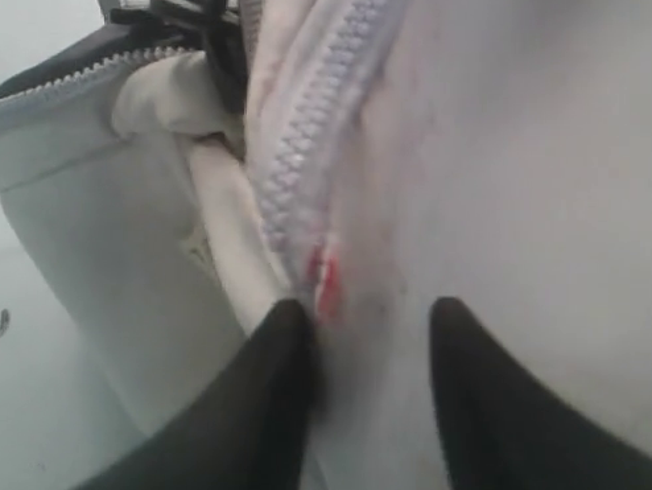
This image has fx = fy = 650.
the surface at <642, 472> z distance from camera (m) = 0.066
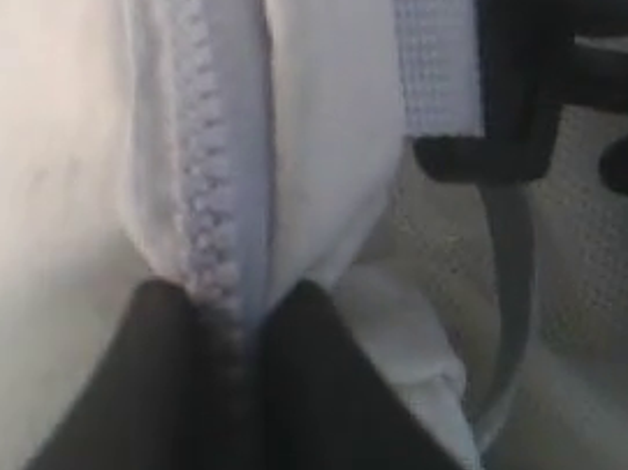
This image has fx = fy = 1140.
the surface at <432, 248> z distance from camera (m) = 0.217
